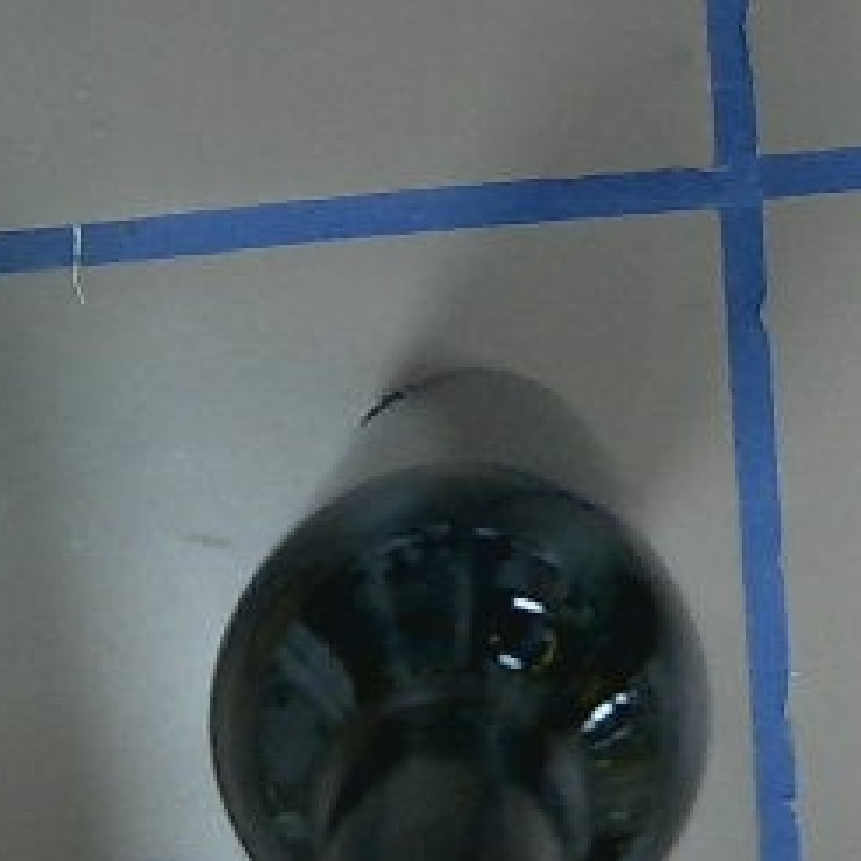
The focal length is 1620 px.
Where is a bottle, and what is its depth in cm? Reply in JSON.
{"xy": [460, 680], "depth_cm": 20.3}
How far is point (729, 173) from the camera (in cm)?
37.0
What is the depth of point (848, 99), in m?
0.368
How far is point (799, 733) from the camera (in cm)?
38.4
